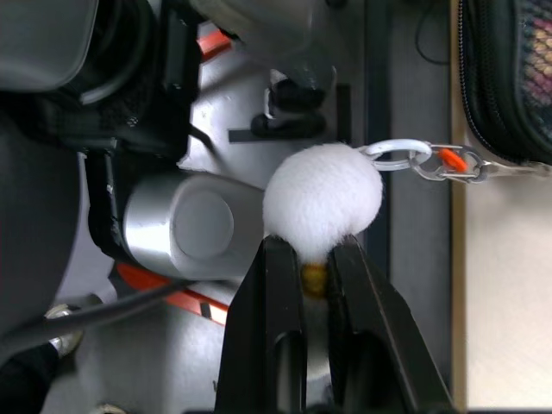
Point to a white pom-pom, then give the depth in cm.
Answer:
(321,201), 8.0 cm

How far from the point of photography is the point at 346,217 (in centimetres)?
8.1

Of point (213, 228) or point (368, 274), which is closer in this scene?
point (368, 274)

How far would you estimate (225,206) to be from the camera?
0.263 m

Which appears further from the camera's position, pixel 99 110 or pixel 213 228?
pixel 213 228

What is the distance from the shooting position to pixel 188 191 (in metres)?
0.230

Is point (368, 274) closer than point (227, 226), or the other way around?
point (368, 274)

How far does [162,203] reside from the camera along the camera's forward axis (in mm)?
223

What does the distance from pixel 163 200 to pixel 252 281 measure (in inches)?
6.47

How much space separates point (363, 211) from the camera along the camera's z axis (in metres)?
0.085

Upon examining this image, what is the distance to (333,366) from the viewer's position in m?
0.074

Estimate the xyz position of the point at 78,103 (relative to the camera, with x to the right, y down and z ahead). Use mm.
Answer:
(-106, -57, 184)

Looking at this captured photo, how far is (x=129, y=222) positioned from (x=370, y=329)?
205 millimetres

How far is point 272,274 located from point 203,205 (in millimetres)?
181

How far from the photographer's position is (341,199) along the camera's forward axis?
0.264 ft

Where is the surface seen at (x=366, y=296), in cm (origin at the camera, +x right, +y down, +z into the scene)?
(1.9, 1.8, 6.8)

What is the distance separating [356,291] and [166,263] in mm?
192

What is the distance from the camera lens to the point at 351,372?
0.217 feet
